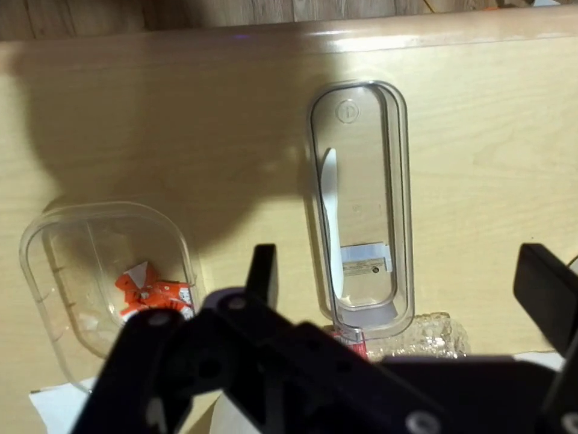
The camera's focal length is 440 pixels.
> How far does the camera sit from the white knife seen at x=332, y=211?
0.431 m.
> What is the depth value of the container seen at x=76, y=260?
0.453 m.
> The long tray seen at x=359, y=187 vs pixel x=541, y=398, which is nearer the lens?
Pixel x=541, y=398.
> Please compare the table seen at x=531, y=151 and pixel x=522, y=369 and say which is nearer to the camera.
Pixel x=522, y=369.
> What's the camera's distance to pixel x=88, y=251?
0.449 m.
